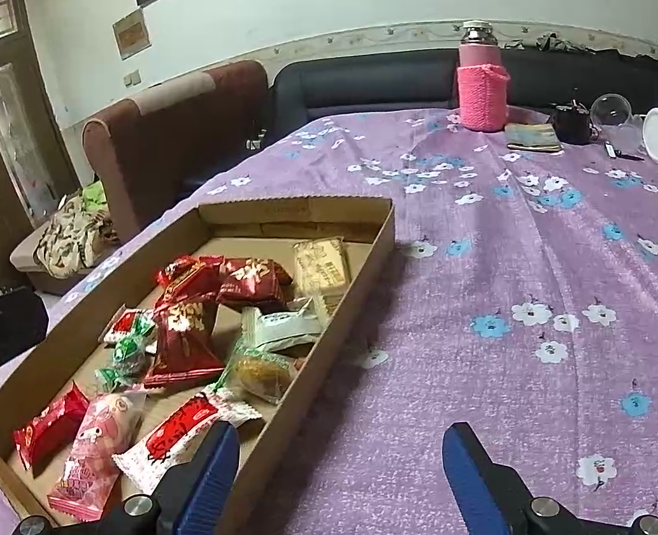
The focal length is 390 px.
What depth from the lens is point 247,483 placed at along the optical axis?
13.8 centimetres

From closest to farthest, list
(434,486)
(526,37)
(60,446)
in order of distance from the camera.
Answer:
(434,486)
(60,446)
(526,37)

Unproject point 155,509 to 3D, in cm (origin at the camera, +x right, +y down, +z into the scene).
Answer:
(-3.8, 5.0, 6.6)

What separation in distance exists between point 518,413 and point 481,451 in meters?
0.100

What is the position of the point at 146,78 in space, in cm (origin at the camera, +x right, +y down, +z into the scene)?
(-119.0, -128.9, 217.0)

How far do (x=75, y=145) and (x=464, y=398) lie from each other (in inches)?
140.96

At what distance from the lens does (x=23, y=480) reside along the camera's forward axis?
0.167m

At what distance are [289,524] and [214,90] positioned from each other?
5.738 ft

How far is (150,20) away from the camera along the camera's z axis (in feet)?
6.243

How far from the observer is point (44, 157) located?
2.537 meters

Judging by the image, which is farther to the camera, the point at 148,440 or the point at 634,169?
the point at 634,169

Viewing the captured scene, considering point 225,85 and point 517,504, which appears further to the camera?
point 225,85

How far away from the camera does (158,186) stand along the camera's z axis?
4.573ft

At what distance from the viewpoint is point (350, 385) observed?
205mm

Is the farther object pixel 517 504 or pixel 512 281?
pixel 512 281

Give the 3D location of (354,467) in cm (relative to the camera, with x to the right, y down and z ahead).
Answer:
(1.1, 9.0, 16.2)

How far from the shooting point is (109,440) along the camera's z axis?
0.170 m

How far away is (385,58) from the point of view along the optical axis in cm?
149.8

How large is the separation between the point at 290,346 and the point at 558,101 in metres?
1.502

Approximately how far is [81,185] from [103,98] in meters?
0.905

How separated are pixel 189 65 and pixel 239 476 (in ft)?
7.986

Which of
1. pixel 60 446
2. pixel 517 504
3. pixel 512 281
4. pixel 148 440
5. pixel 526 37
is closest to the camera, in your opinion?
pixel 517 504

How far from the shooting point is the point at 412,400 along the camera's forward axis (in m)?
0.188
